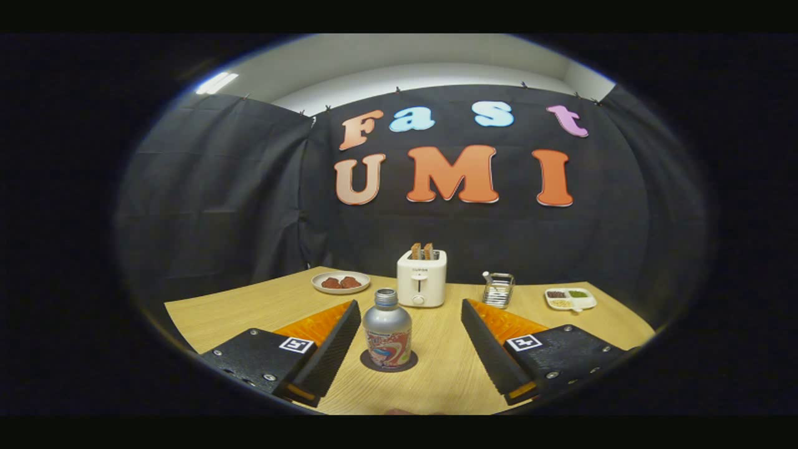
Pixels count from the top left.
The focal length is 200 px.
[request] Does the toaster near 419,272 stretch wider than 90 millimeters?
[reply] yes
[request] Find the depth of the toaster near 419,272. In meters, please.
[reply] about 0.514 meters
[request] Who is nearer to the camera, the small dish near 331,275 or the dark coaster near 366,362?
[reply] the dark coaster
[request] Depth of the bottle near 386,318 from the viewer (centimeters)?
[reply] about 24.8 centimeters
